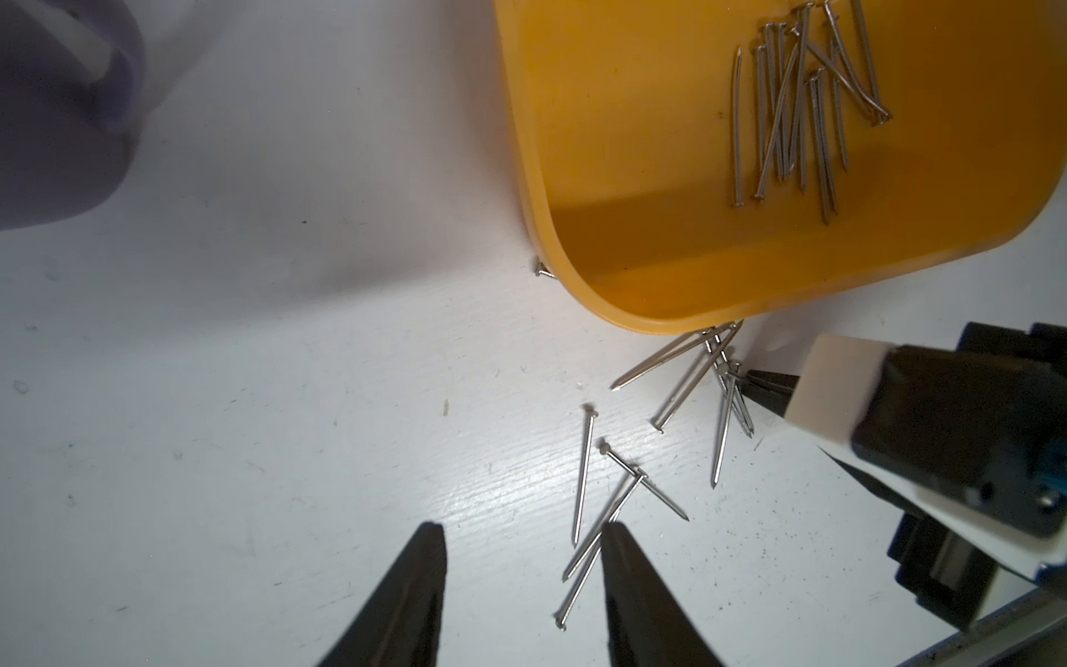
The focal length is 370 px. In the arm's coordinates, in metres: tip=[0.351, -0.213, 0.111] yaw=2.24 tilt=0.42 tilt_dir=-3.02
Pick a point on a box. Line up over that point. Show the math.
Box: pixel (537, 173)
Spot straight below the gripper: (483, 409)
Error right in the picture ≈ 0.011 m
Error up in the picture ≈ 0.092 m
Picture right, in the arm's axes = (cos(yaw), sin(yaw)) = (cos(2.24), sin(2.24)) = (-0.620, 0.784)
Picture up, in the arm's axes = (-sin(yaw), cos(yaw)) = (-0.784, -0.620)
Move = error right × picture right + error up × picture up = 0.011 × (-0.620, 0.784) + 0.092 × (-0.784, -0.620) = (-0.079, -0.048) m
Goal = tip + move = (0.351, -0.213) + (-0.079, -0.048) = (0.272, -0.261) m
Length of the move = √((-0.079)² + (-0.048)²) = 0.092 m
Already lined up (within 0.02 m)? 0.092 ≥ 0.02, so no
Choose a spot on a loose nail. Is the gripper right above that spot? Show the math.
Loose nail: pixel (582, 479)
Spot straight below the gripper: (483, 409)
Error right in the picture ≈ 0.053 m
Error up in the picture ≈ -0.041 m
Picture right, in the arm's axes = (cos(yaw), sin(yaw)) = (cos(2.24), sin(2.24)) = (-0.620, 0.784)
Picture up, in the arm's axes = (-sin(yaw), cos(yaw)) = (-0.784, -0.620)
Move = error right × picture right + error up × picture up = 0.053 × (-0.620, 0.784) + (-0.041) × (-0.784, -0.620) = (-0.001, 0.067) m
Goal = tip + move = (0.351, -0.213) + (-0.001, 0.067) = (0.350, -0.146) m
Length of the move = √((-0.001)² + 0.067²) = 0.067 m
Lined up (within 0.02 m)? 0.067 ≥ 0.02, so no
